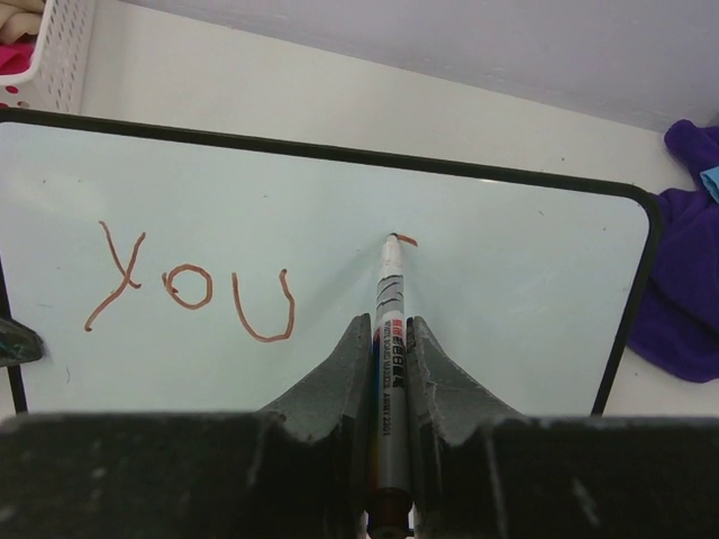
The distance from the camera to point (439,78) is 54cm.
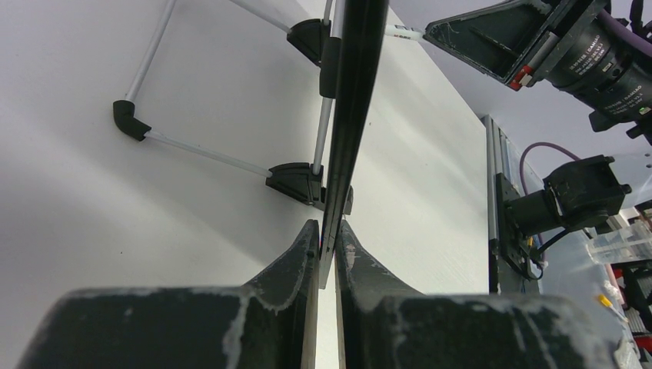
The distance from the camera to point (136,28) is 23cm.
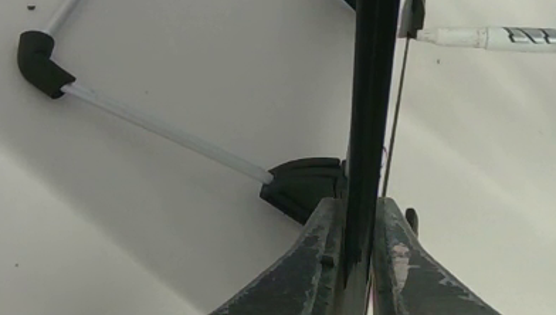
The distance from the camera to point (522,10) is 52cm.
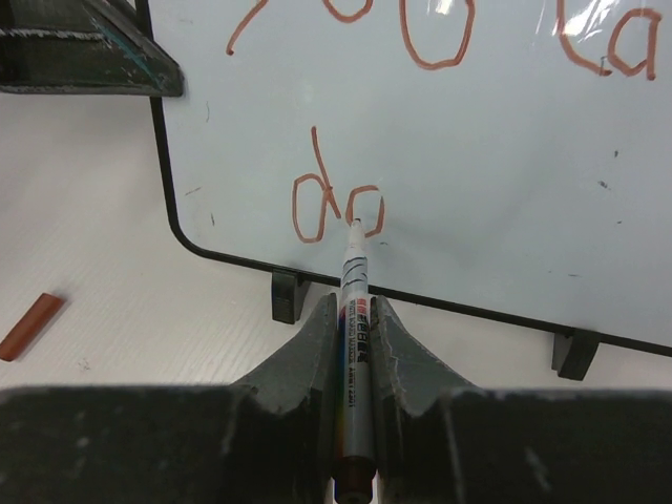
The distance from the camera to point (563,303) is 22cm.
